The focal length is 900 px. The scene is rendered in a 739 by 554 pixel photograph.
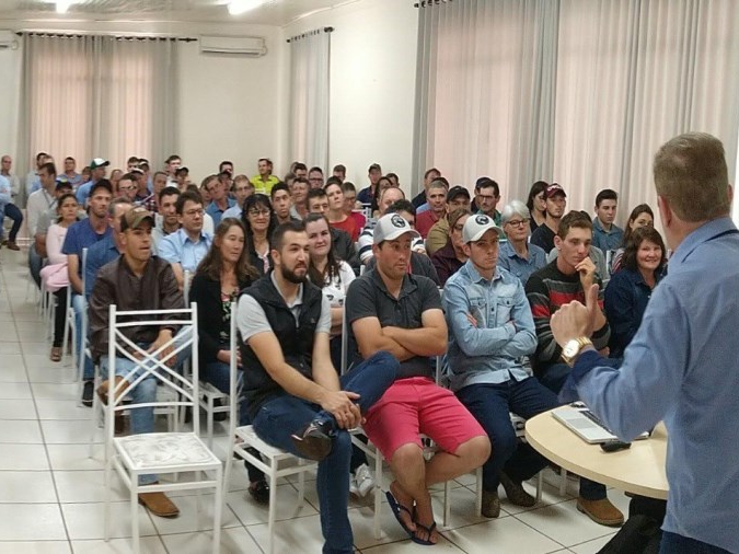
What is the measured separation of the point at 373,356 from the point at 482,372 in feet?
2.04

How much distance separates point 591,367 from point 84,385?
3866mm

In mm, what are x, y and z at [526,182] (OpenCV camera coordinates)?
(1378, -834, 7911)

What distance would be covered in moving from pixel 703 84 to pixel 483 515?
390cm

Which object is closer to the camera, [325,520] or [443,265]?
[325,520]

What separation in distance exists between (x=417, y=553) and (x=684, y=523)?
71.7 inches

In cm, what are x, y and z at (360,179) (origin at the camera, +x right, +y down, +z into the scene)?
(-11, -120, 1103)

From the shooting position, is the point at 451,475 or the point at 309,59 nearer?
the point at 451,475

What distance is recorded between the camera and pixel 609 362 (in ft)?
6.27

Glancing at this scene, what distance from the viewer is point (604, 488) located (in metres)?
3.75

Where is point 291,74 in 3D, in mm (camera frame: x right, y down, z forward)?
(-1136, -2954, 13189)

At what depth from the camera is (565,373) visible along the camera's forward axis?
395 cm

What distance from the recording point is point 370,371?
3340 millimetres

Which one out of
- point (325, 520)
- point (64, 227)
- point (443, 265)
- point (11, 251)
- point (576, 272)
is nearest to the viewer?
point (325, 520)

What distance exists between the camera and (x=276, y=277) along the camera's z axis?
352cm

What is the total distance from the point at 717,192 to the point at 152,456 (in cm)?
219

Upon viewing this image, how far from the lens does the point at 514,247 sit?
479cm

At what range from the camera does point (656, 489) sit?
6.92ft

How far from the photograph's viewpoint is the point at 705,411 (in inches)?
63.8

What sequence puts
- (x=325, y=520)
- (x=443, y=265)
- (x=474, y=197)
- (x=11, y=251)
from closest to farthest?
(x=325, y=520) → (x=443, y=265) → (x=474, y=197) → (x=11, y=251)

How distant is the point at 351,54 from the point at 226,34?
10.2ft

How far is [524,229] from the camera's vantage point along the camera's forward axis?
475 cm

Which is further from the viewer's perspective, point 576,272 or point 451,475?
point 576,272
